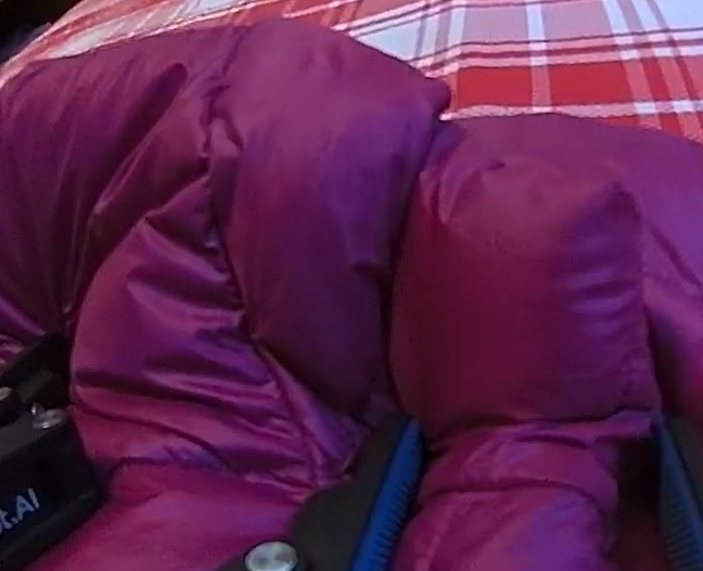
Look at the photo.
The 3D distance between the jacket located at column 248, row 223 and pixel column 562, row 197 comes to 2.2 inches.
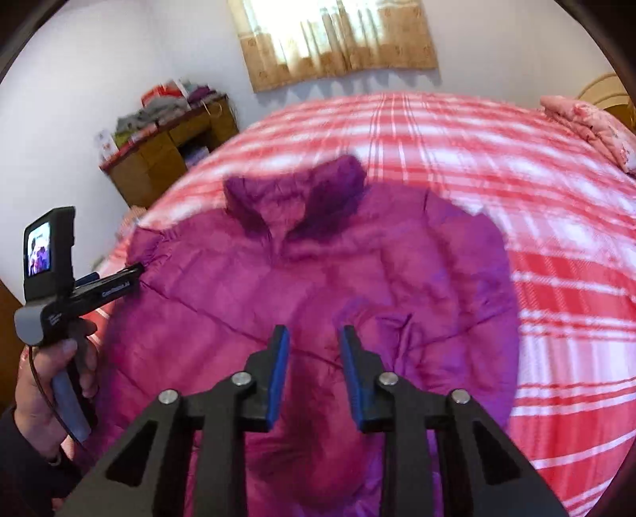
The 3D distance between the magenta puffer jacket located at column 318, row 278 and pixel column 159, row 339 comes to 6.1 inches.
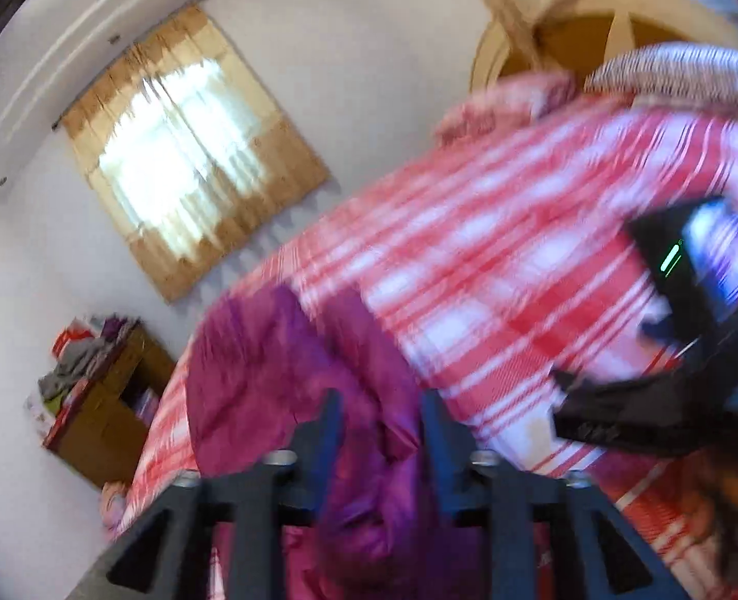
The 3D distance between pixel column 369, row 139 and pixel column 398, row 78 comes to 22.6 inches.
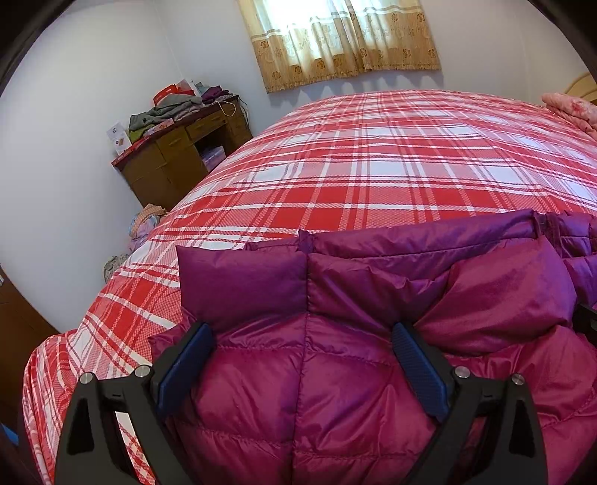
The 3D distance between pixel column 404, row 291 and the plaid bed located at column 373, row 168 comes to 8.6 inches.
